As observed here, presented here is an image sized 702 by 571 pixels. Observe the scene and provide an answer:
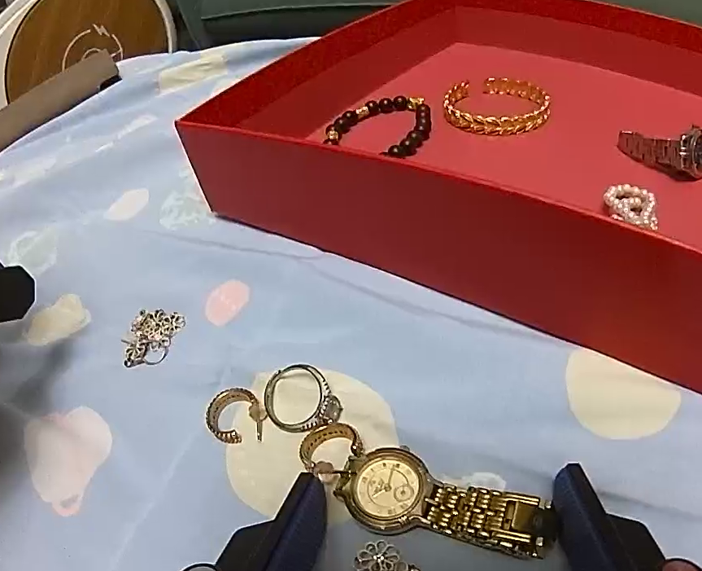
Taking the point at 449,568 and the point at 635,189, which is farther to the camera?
the point at 635,189

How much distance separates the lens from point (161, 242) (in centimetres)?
22.2

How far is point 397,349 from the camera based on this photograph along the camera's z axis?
0.149 meters

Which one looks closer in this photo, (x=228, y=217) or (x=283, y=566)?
(x=283, y=566)

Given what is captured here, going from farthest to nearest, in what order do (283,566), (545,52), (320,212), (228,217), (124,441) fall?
(545,52), (228,217), (320,212), (124,441), (283,566)

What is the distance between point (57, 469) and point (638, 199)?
0.239m

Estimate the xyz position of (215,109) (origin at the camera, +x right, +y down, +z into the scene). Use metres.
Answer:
(-0.060, -0.077, 0.204)

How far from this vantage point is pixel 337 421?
0.445 ft

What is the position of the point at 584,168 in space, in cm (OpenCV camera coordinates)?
(10.2, -5.5, 20.3)

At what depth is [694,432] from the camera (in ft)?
0.355

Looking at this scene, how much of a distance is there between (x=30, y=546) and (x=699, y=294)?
20.9 centimetres

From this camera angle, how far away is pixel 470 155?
0.221 m

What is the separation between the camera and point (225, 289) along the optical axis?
0.186m

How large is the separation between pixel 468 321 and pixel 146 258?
0.147m

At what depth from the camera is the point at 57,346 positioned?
0.187 meters

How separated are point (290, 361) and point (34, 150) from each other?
39.2 cm

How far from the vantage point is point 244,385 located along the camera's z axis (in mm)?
152

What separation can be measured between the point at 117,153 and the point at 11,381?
0.545 feet

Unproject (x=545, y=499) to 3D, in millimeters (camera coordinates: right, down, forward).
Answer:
(46, 52, 107)

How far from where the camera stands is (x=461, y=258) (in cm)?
14.3

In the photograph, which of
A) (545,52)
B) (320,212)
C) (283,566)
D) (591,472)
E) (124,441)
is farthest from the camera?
(545,52)

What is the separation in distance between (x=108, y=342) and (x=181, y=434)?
0.204ft

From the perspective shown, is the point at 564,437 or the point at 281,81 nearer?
the point at 564,437
